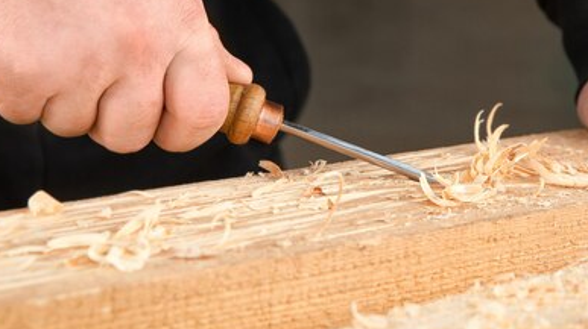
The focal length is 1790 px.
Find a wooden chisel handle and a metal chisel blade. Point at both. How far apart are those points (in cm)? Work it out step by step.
Wooden chisel handle: pixel (251, 115), depth ≈ 79.0 cm
Metal chisel blade: pixel (353, 150), depth ≈ 82.4 cm
Gap across the image ≈ 4.7 cm
Depth gap = 82.4 - 79.0 = 3.4 cm
Total distance = √(gap across the image² + depth gap²) = √(4.7² + 3.4²) = 5.8 cm
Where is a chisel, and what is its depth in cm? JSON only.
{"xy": [272, 122], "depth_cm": 80.3}
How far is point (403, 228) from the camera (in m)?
0.747
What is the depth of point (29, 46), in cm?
72.7
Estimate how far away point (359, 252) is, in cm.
72.5
